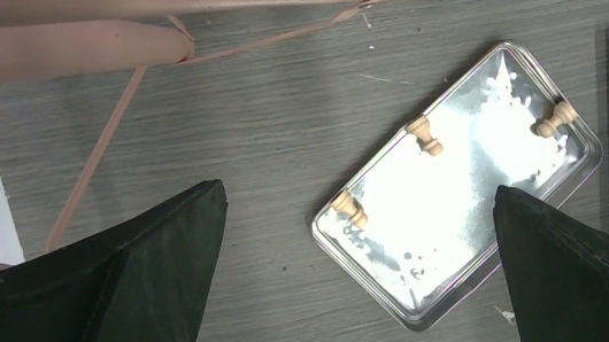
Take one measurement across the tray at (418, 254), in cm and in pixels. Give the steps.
True size ≈ 19.6 cm
Edges: (362, 285), (557, 90)
Apparent size = √((557 - 362)² + (285 - 90)²) = 276 px
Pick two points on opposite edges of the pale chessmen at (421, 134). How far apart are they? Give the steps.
True size ≈ 2.6 cm
Edges: (414, 121), (433, 155)
Apparent size = √((433 - 414)² + (155 - 121)²) = 39 px
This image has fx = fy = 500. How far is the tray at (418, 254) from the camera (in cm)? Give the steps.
Distance from the camera = focal length · true size / apparent size = 500 · 19.6 / 276 = 35.5 cm
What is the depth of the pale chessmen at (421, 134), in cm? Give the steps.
Distance from the camera = focal length · true size / apparent size = 500 · 2.6 / 39 = 33.3 cm
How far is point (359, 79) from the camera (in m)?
0.334
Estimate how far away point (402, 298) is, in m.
0.363
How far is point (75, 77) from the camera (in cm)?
30.6
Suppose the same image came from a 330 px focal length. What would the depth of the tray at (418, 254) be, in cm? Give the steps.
Distance from the camera = focal length · true size / apparent size = 330 · 19.6 / 276 = 23.4 cm
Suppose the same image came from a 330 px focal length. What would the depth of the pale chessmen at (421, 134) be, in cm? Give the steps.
Distance from the camera = focal length · true size / apparent size = 330 · 2.6 / 39 = 22.0 cm
